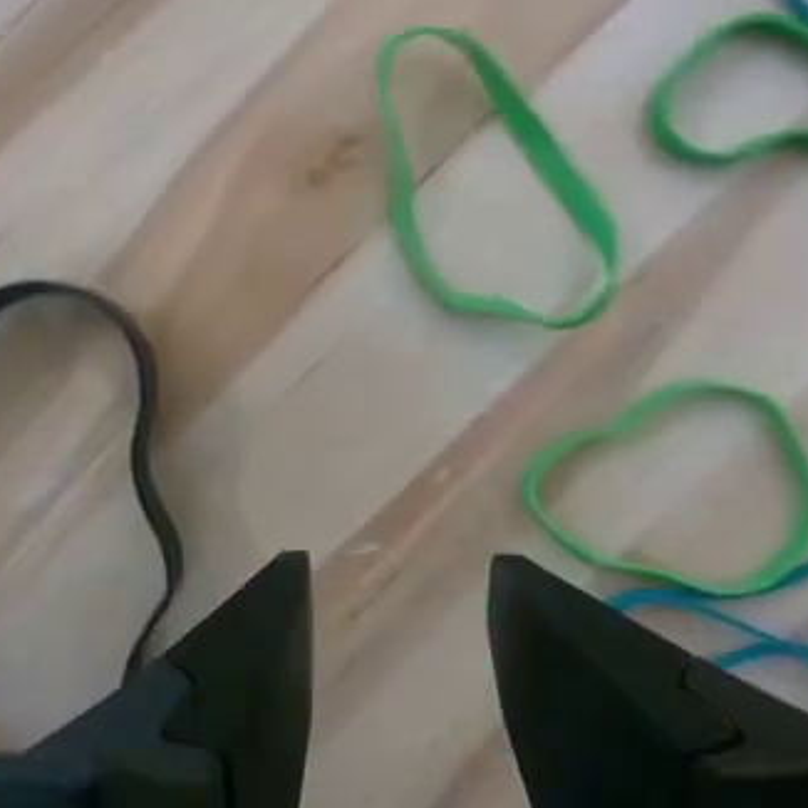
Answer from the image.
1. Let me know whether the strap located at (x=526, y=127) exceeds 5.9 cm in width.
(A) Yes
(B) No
B
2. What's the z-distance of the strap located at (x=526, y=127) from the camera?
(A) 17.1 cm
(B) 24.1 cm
A
